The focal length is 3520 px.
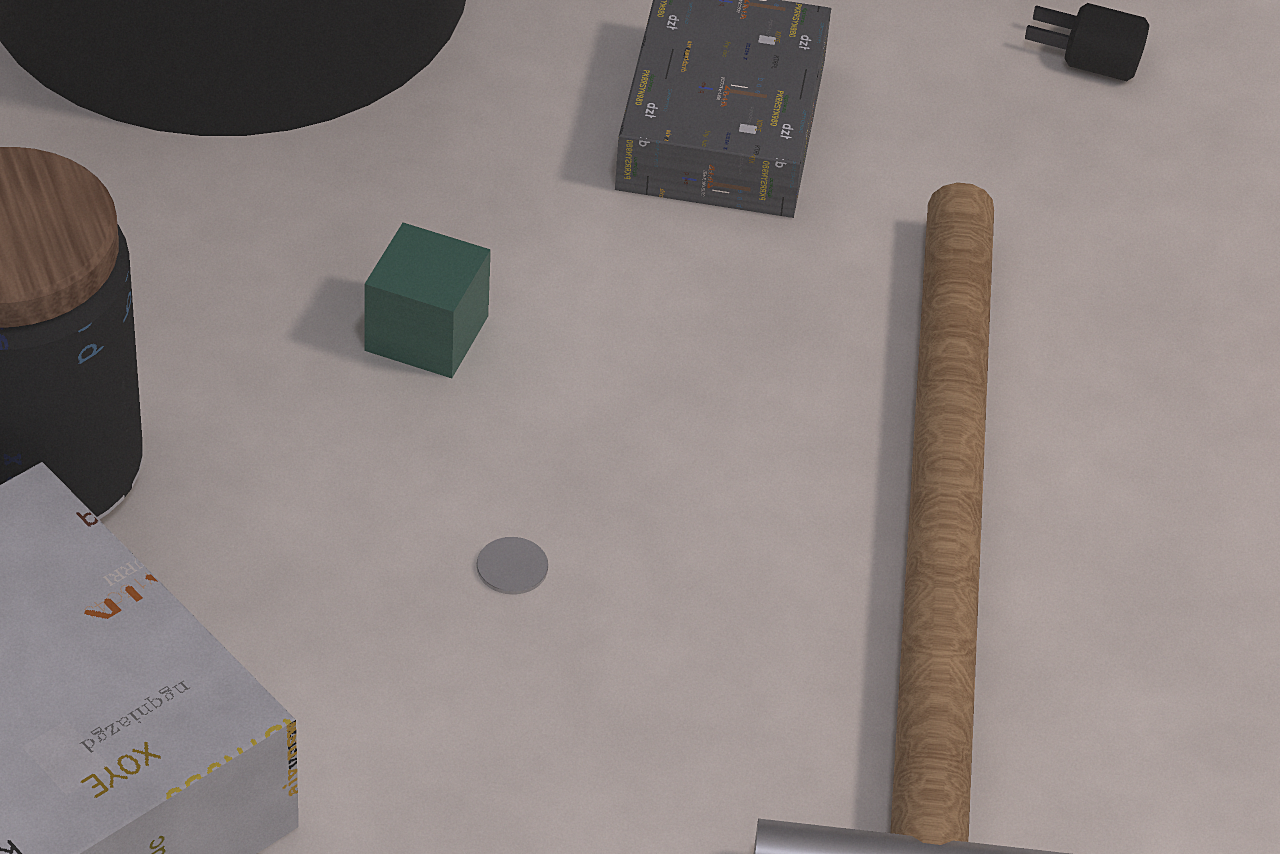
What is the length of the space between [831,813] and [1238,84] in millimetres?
404

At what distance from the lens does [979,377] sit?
4.091ft

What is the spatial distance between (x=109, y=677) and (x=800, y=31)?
419mm

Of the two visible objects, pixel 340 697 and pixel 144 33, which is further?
pixel 144 33

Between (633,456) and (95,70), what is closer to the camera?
(633,456)

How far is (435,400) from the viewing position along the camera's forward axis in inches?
49.37

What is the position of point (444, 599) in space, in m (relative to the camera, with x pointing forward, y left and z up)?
(1.192, 0.066, -0.058)

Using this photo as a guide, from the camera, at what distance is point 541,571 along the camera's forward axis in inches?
47.25

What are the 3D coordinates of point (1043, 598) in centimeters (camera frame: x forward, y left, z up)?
(120.7, -13.9, -5.9)

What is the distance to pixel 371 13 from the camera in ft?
4.337

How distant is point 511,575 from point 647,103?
218mm

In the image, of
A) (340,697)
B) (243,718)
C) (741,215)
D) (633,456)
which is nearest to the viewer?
(243,718)

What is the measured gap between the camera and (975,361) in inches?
49.20

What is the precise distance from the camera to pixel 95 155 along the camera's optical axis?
4.362ft

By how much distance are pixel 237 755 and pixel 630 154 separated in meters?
0.339

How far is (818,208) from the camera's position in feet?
4.371

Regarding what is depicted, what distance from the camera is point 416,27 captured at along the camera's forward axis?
53.19 inches
